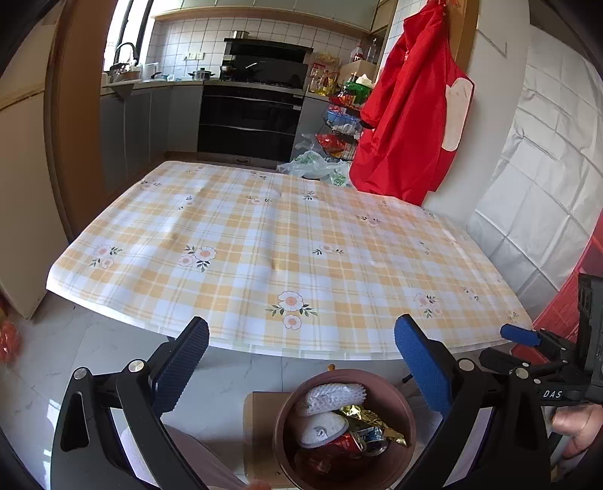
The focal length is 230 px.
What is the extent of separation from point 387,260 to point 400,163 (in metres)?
0.410

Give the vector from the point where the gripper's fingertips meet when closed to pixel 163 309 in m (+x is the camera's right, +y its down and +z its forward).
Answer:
(-0.191, 0.048, 0.146)

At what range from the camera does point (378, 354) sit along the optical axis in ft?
1.007

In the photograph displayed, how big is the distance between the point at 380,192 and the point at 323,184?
22.4cm

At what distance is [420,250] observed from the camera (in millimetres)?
562

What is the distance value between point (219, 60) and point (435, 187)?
2435 millimetres

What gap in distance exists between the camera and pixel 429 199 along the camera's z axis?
79.0 cm

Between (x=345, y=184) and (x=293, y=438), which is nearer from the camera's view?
(x=293, y=438)

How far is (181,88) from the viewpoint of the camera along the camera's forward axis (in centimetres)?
146.7

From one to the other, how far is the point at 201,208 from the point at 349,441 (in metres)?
0.542

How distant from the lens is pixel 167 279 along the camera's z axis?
0.317 m

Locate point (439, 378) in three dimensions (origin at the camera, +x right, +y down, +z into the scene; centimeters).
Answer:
(5.2, 4.8, 6.6)

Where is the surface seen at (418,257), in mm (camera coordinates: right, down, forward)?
(297, 17, 531)

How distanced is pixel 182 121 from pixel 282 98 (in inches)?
36.56

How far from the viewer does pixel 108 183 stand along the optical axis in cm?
103.9

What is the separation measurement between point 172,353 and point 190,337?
1.5 centimetres

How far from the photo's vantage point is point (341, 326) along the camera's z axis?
1.075ft

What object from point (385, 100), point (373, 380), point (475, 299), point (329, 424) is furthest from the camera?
point (385, 100)

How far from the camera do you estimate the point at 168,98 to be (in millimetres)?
1464

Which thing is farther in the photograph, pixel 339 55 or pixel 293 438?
pixel 339 55

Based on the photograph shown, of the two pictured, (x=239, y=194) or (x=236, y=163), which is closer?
(x=239, y=194)

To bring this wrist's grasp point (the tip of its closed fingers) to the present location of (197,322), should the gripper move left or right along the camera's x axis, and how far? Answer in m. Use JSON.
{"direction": "left", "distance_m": 0.049}

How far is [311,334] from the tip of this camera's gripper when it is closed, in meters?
0.195

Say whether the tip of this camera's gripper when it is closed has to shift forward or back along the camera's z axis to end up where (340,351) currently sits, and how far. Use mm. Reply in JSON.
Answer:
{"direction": "forward", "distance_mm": 165}

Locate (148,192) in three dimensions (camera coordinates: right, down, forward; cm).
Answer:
(-39.0, -15.0, 49.4)

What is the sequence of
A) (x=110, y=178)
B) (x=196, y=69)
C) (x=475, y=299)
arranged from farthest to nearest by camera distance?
(x=196, y=69), (x=110, y=178), (x=475, y=299)

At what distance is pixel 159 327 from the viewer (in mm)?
259
